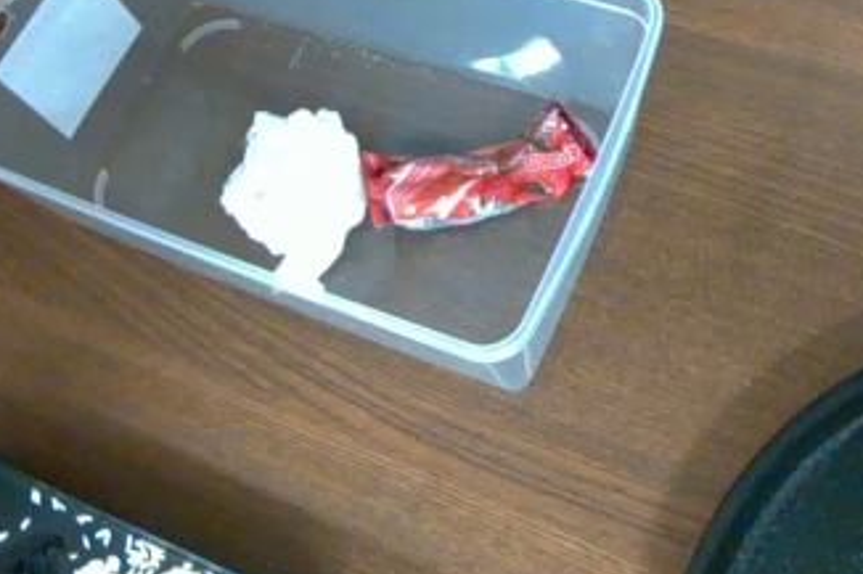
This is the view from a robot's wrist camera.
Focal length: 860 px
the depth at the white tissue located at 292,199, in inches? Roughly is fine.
17 in

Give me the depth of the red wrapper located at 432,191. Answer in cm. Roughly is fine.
43 cm

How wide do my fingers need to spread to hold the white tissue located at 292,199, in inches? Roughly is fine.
3 in

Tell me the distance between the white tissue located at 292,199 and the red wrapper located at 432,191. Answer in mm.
74 mm

